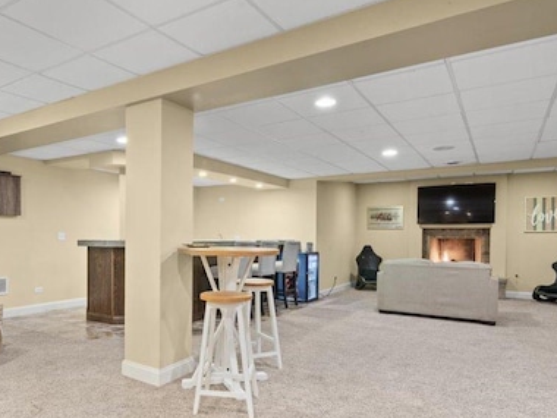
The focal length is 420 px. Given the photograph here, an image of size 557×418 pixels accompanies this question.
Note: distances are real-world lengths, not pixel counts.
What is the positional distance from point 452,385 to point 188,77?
3.10 m

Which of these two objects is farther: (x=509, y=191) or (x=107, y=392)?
(x=509, y=191)

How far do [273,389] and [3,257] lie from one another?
14.6 ft

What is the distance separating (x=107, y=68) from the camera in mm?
3117

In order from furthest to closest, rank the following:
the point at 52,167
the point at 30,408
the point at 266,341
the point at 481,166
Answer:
the point at 481,166 → the point at 52,167 → the point at 266,341 → the point at 30,408

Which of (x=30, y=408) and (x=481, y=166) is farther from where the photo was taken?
(x=481, y=166)

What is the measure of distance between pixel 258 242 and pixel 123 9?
16.0ft

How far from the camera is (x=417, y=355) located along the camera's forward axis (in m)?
4.29

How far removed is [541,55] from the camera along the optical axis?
337cm

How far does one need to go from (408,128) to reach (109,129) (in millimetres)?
3357

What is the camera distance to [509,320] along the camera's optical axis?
6400 millimetres

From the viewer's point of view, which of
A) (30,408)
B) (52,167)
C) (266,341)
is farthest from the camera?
(52,167)

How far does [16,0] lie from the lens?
7.17 ft

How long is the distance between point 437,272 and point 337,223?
141 inches

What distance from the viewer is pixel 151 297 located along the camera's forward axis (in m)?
3.19

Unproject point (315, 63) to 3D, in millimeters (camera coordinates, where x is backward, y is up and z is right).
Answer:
(-2830, 916, 211)

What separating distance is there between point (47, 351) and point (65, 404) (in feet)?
4.81

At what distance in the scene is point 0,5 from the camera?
2.21m

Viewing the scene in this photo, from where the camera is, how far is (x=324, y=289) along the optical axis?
896 cm

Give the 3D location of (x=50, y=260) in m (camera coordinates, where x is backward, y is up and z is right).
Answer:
(-6.02, -0.79, -3.53)

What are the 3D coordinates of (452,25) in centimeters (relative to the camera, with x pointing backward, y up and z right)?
(-246, 95, 88)

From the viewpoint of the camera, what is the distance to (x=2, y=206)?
5300 mm

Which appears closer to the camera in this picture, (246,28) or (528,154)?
(246,28)
